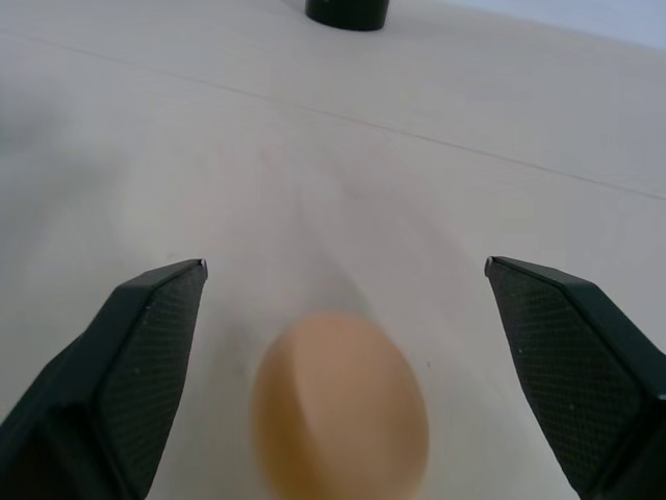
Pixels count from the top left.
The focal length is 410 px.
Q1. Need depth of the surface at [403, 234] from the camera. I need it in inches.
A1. 7.5 inches.

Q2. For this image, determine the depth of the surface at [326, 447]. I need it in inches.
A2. 3.5 inches.

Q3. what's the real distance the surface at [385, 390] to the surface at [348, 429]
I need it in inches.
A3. 0.5 inches.

